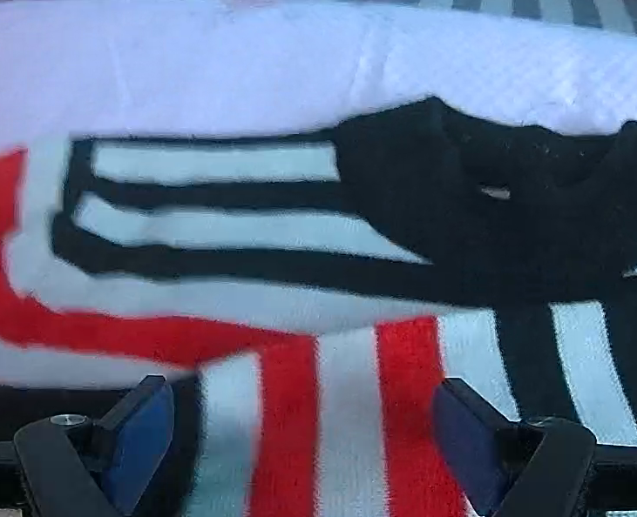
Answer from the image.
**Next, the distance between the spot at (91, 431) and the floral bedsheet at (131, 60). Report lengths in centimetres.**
Around 30.7 centimetres.

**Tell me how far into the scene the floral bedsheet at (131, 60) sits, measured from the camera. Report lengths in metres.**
It's roughly 0.357 metres from the lens.

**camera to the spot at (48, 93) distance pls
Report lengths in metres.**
Approximately 0.339 metres.

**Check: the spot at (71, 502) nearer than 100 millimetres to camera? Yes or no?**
Yes

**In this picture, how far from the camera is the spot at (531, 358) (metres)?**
About 0.188 metres.

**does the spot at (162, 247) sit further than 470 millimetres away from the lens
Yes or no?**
No

